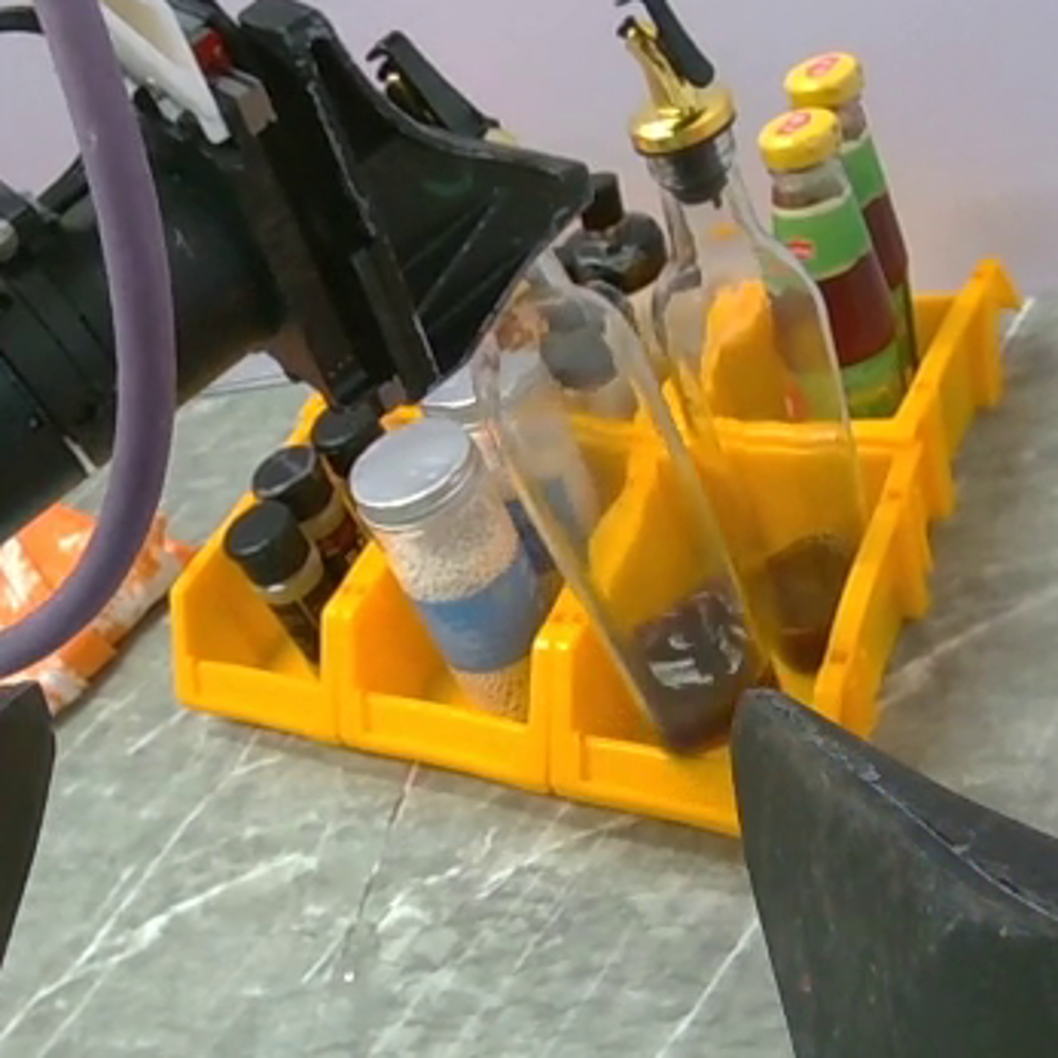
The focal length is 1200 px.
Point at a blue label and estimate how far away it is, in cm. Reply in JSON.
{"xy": [480, 629], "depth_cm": 54.9}
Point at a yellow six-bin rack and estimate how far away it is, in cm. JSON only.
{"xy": [379, 696], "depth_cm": 58.0}
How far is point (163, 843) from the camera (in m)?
0.635
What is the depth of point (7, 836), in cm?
13.7
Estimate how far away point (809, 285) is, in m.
0.432
